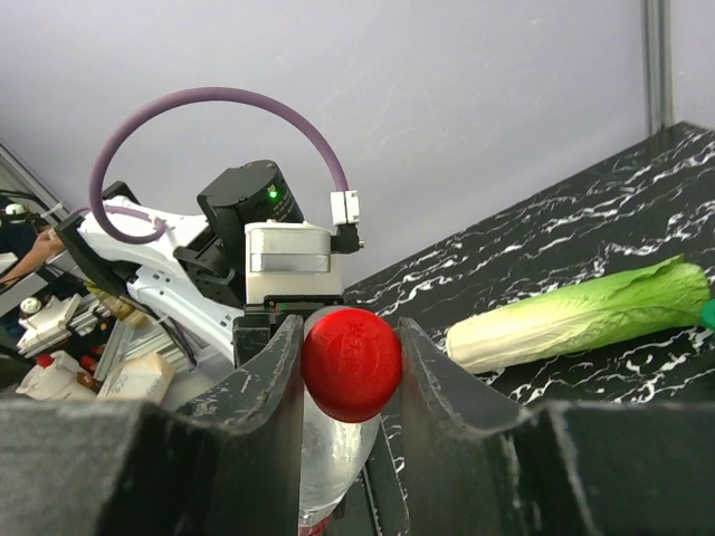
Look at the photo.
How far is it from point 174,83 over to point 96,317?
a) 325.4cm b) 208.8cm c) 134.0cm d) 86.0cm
d
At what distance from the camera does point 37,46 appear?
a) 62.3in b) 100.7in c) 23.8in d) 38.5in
c
